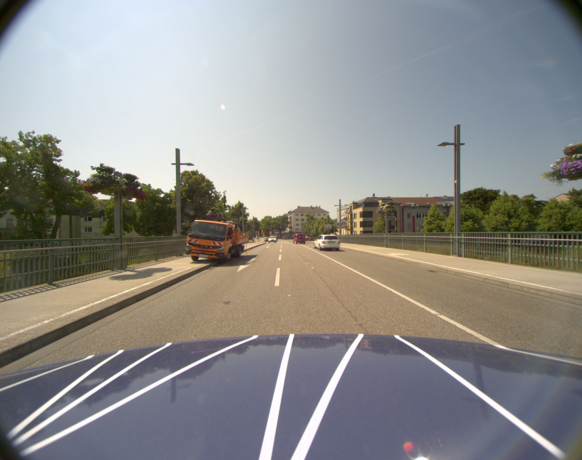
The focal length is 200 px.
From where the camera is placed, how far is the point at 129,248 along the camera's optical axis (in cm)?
900

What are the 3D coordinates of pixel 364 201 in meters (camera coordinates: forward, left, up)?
(59.20, -21.13, 9.04)

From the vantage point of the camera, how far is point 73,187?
3304 cm

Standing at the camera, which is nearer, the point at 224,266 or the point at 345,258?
the point at 224,266

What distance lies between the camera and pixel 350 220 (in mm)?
66165

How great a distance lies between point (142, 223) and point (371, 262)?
48905 mm

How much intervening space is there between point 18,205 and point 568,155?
54784 millimetres

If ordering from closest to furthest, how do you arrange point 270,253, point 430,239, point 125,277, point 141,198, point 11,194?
1. point 125,277
2. point 141,198
3. point 430,239
4. point 270,253
5. point 11,194

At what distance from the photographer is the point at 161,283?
6.52 meters

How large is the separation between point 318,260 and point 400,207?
175 feet

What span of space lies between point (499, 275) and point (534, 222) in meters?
39.0

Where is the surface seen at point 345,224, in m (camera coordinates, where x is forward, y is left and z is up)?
(72.26, -18.70, 2.65)

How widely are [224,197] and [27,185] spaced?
3862cm

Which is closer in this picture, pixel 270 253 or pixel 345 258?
pixel 345 258

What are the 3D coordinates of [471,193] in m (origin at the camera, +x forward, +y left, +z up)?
(46.28, -40.59, 8.88)

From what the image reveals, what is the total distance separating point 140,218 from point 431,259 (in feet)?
154

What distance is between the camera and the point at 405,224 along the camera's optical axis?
56322mm

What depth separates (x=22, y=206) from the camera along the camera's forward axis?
30809mm

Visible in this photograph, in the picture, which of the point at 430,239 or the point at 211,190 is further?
the point at 211,190

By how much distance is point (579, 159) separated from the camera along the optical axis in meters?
6.34

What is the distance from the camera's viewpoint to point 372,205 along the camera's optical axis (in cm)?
5780

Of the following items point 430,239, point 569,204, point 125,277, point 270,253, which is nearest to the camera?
point 125,277

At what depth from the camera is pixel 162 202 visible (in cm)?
4240
